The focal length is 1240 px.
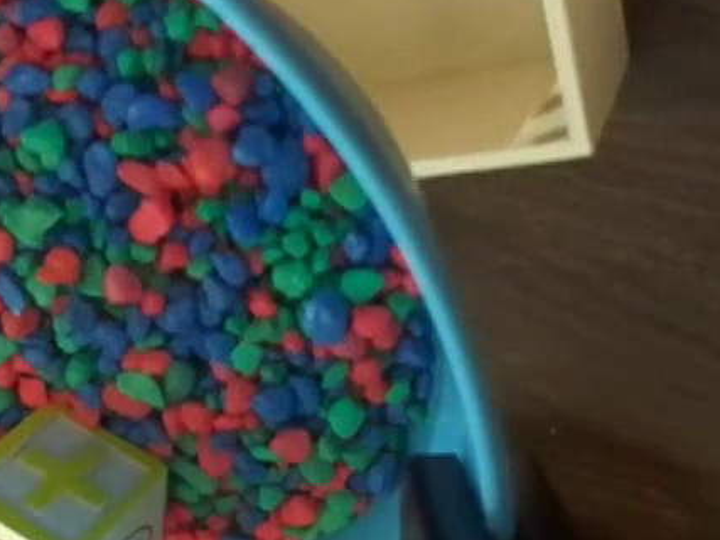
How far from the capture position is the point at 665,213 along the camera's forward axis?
1.194 ft

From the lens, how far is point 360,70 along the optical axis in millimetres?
370

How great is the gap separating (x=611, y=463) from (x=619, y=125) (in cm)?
12.0

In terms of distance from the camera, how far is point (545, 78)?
33.4 centimetres

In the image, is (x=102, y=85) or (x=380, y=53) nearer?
(x=102, y=85)

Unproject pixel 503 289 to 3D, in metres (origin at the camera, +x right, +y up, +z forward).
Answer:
(0.044, -0.006, 0.393)

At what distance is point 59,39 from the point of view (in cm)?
20.1

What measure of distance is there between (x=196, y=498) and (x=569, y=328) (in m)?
0.19

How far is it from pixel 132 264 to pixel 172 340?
0.050ft

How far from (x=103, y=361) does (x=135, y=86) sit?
51 millimetres

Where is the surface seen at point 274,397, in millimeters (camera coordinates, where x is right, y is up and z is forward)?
(-15, -22, 210)

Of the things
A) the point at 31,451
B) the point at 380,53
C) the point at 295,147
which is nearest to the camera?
the point at 295,147

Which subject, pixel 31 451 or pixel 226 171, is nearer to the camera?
pixel 226 171

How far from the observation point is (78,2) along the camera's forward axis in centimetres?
19.9

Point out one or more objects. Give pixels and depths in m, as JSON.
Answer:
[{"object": "toy cube", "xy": [59, 529], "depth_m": 0.209}]

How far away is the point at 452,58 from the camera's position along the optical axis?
361 millimetres

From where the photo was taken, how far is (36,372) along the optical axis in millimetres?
226

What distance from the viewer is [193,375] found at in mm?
215
